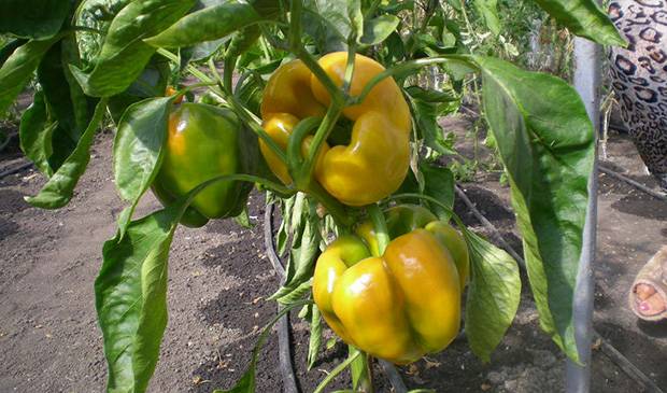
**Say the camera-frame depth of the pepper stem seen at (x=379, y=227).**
around 54.0 centimeters

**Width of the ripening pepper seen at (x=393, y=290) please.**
around 8.4 centimeters

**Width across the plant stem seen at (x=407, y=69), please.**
around 0.6 centimeters

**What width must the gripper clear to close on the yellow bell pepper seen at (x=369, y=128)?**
around 8.3 centimeters

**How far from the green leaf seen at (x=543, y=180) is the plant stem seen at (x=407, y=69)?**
around 11.2 centimeters

